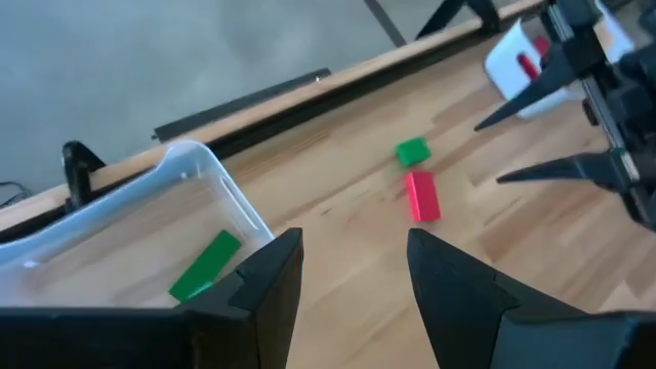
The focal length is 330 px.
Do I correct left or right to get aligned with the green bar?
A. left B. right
A
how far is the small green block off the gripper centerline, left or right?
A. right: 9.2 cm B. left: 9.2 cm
A
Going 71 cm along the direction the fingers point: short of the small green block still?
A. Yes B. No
B
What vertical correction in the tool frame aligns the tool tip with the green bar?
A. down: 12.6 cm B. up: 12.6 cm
A
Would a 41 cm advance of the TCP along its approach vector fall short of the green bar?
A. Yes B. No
B
